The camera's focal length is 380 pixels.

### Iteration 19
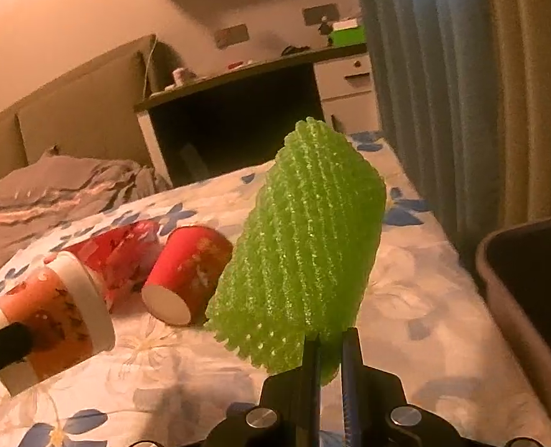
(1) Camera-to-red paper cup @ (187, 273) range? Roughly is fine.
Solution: approx. 33 cm
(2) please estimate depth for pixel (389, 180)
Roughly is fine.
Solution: approx. 49 cm

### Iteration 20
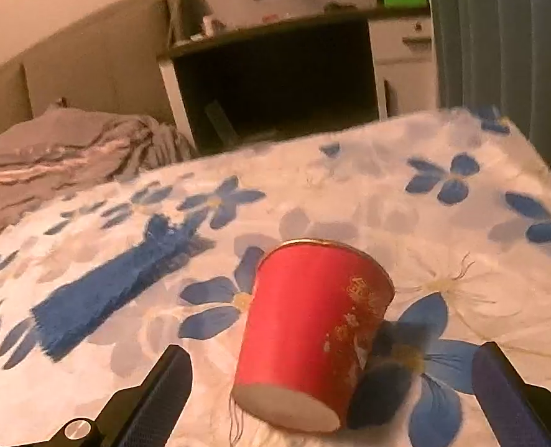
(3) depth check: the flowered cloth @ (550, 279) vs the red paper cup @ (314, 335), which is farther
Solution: the flowered cloth
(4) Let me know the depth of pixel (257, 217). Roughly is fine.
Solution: approx. 36 cm
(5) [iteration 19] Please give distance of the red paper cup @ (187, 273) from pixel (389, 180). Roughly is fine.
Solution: approx. 30 cm

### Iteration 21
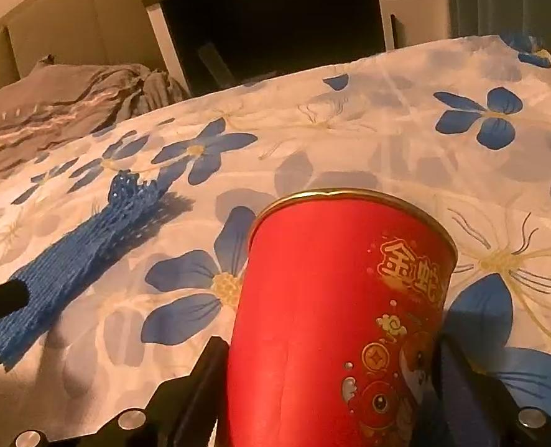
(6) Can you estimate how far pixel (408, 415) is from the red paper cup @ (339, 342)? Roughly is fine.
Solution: approx. 3 cm

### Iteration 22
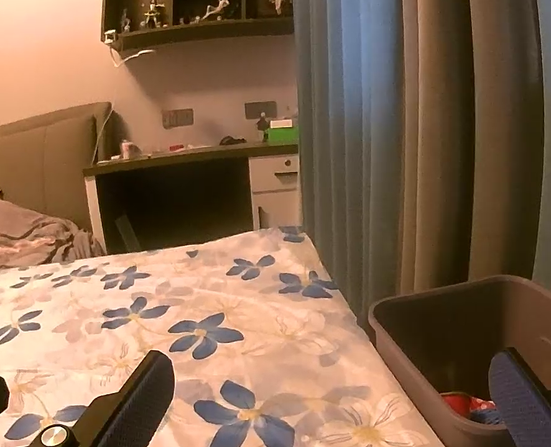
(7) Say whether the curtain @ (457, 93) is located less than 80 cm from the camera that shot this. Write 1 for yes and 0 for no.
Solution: 1
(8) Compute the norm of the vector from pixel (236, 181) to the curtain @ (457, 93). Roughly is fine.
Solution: approx. 132 cm
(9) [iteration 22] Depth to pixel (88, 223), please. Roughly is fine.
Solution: approx. 170 cm
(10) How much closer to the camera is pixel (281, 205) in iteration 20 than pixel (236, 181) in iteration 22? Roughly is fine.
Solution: 131 cm
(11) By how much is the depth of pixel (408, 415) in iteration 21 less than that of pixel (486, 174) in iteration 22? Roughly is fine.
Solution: 34 cm
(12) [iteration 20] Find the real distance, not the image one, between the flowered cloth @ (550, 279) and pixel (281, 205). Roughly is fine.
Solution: approx. 25 cm
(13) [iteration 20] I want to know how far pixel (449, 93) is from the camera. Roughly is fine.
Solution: approx. 101 cm
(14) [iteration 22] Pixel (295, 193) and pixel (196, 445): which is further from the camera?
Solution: pixel (295, 193)
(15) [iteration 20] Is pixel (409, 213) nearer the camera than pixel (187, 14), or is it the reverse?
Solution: pixel (409, 213)
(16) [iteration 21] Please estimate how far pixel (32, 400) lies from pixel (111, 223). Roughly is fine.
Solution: approx. 13 cm
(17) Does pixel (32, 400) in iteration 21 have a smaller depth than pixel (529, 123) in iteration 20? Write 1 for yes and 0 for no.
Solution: 1
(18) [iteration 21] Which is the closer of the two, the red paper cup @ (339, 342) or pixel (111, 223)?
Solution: the red paper cup @ (339, 342)
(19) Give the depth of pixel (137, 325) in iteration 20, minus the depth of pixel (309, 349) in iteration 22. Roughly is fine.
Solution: -13 cm
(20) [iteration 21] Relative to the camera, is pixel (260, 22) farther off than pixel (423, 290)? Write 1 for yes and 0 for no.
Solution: 1
